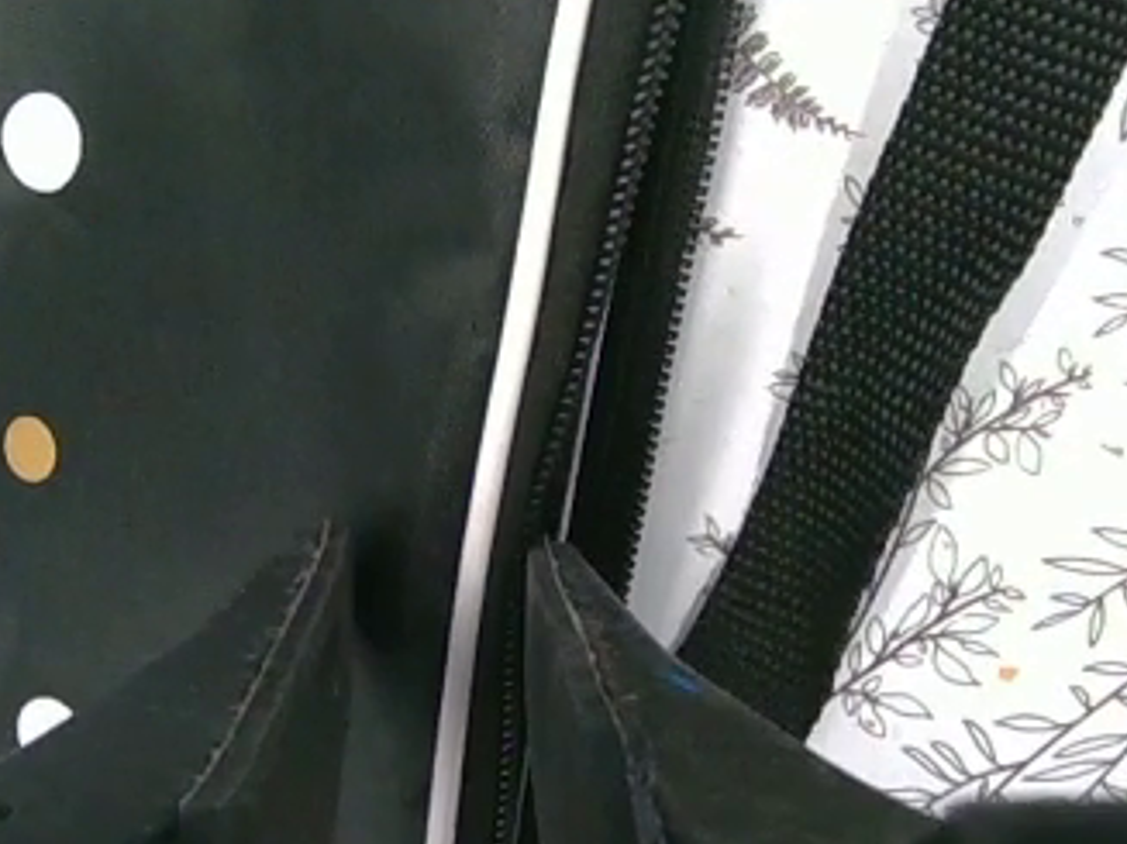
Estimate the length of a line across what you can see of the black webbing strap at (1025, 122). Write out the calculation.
Actual size ≈ 1.9 cm
Edges: (923, 73), (1081, 149)
Size in the image = √((1081 - 923)² + (149 - 73)²) = 175 px
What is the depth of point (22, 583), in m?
0.180
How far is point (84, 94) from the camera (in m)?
0.168
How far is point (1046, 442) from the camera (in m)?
0.157
